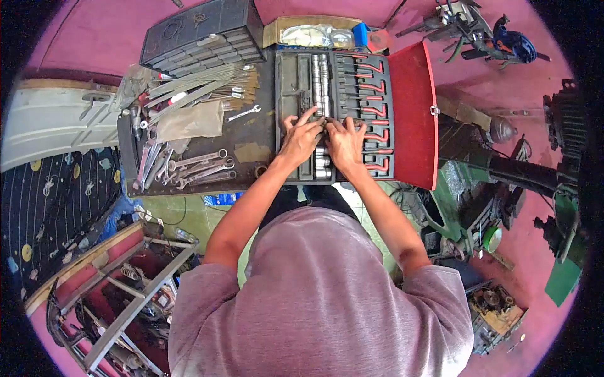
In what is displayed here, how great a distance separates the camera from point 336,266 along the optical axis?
0.819ft

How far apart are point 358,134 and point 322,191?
18.91 inches

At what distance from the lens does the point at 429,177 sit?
380mm

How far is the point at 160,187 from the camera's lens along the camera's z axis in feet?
1.837

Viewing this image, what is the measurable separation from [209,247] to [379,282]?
309 mm

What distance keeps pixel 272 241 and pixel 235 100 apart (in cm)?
39.2

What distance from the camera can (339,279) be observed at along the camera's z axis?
8.69 inches

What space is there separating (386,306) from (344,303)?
0.050 metres

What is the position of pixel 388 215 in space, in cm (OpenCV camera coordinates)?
(18.8, 5.4, 36.6)

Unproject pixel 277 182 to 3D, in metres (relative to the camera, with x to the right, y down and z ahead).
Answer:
(-0.044, -0.017, 0.439)

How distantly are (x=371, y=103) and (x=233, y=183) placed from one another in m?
0.455

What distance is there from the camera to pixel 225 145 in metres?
0.528

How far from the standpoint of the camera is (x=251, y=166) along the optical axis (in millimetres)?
544

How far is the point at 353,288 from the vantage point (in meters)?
0.202

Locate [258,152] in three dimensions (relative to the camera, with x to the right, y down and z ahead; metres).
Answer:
(-0.105, -0.103, 0.529)

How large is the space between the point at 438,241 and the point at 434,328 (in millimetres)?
1572

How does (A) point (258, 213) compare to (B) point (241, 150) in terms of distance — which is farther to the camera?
(B) point (241, 150)

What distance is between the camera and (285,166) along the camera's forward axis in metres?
0.451

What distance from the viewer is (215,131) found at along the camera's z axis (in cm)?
50.0

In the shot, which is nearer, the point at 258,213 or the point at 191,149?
the point at 258,213
